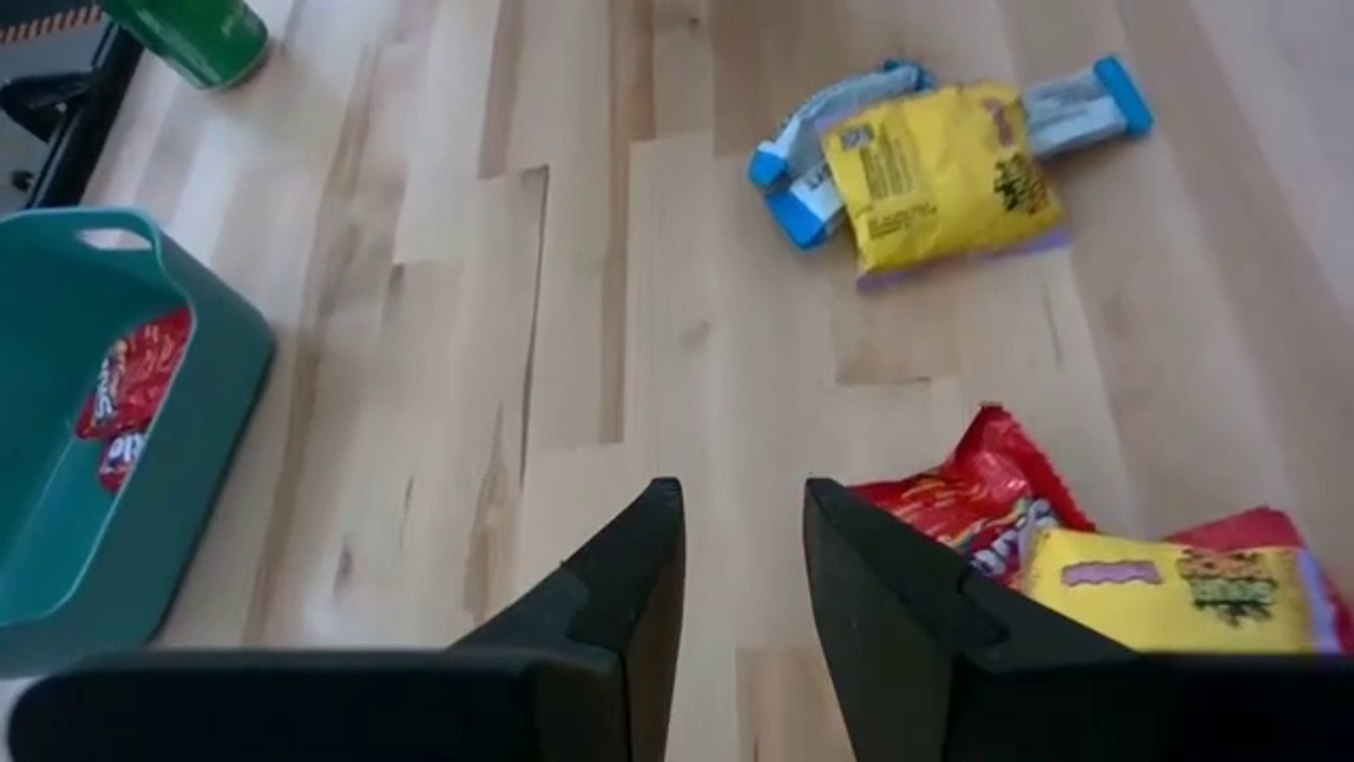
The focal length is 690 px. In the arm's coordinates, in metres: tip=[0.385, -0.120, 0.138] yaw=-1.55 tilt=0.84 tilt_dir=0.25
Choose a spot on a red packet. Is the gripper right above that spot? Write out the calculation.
Red packet: at (978, 498)
Going straight down, the gripper lands at: (820, 623)
Gap right in the picture ≈ 0.055 m
Gap up in the picture ≈ 0.033 m
Picture right, in the arm's axes = (cos(yaw), sin(yaw)) = (cos(-1.55), sin(-1.55)) = (0.021, -1.000)
Picture up, in the arm's axes = (-sin(yaw), cos(yaw)) = (1.000, 0.021)
Move = gap right × picture right + gap up × picture up = 0.055 × (0.021, -1.000) + 0.033 × (1.000, 0.021) = (0.034, -0.054) m
New position = tip + move = (0.385, -0.120) + (0.034, -0.054) = (0.419, -0.174) m
Distance to move = √(0.034² + (-0.054)²) = 0.064 m
Lined up (within 0.02 m)? 0.064 ≥ 0.02, so no
